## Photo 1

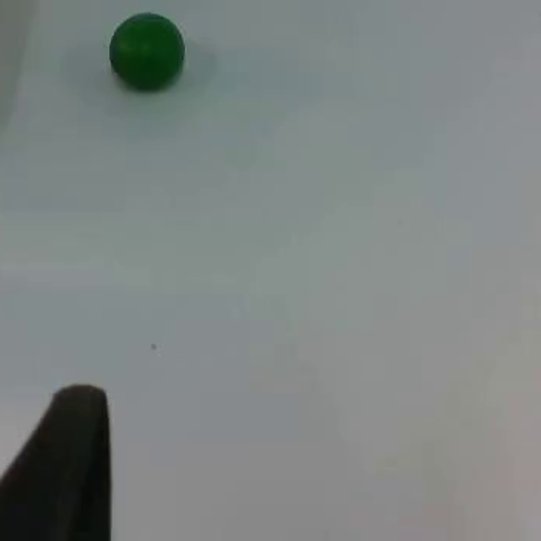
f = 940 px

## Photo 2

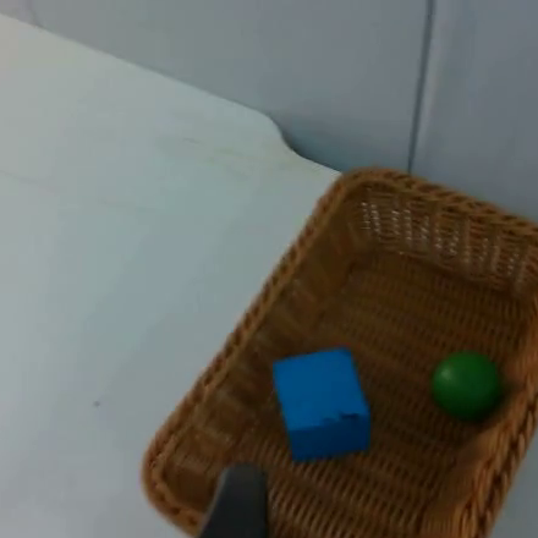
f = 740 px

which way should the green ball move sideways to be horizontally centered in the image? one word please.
Left
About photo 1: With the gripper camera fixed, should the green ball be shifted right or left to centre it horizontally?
Right
